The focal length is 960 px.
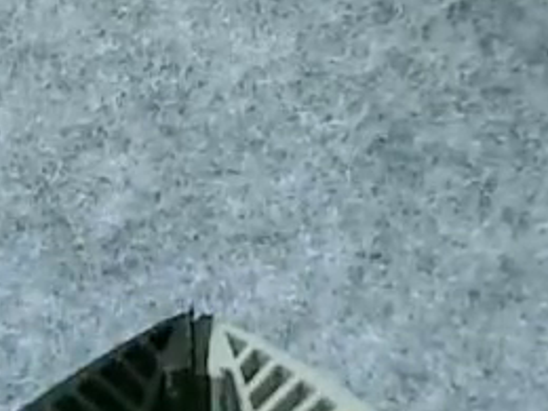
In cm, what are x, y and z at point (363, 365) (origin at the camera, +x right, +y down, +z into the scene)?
(1.2, 2.1, 12.8)

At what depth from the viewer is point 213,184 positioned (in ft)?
0.430

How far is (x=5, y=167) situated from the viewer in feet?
0.444

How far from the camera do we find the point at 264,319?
0.130 m

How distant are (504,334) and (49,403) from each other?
59 mm

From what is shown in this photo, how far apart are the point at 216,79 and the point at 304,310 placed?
34mm

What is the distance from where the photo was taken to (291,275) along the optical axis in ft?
0.425

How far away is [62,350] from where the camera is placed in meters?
0.133

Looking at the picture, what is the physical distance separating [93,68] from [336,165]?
3.7 cm

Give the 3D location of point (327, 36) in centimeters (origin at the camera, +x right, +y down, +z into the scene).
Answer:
(0.7, -2.3, 13.0)

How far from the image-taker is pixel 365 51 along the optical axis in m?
0.129

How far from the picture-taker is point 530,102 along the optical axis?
0.415 ft

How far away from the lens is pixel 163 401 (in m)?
0.111

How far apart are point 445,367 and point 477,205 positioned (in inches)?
0.85

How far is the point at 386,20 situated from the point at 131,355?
0.055 metres

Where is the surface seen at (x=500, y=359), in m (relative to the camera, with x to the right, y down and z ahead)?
(0.029, 0.020, 0.126)

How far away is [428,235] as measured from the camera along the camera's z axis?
0.128 m

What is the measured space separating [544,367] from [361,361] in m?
0.023
